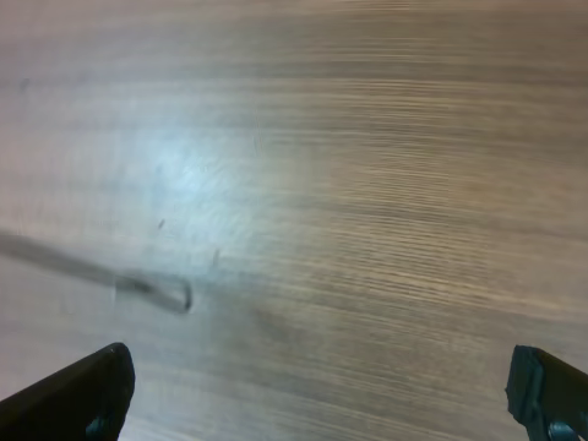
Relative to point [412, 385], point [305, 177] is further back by 4.2 cm.
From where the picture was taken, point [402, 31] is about 28.7 cm away.
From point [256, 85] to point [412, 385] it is 24.8 cm.
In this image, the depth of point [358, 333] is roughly 26.8 cm.
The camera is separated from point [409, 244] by 26.6 cm.
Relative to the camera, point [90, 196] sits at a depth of 35.3 cm.
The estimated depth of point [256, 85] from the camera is 31.8 cm.
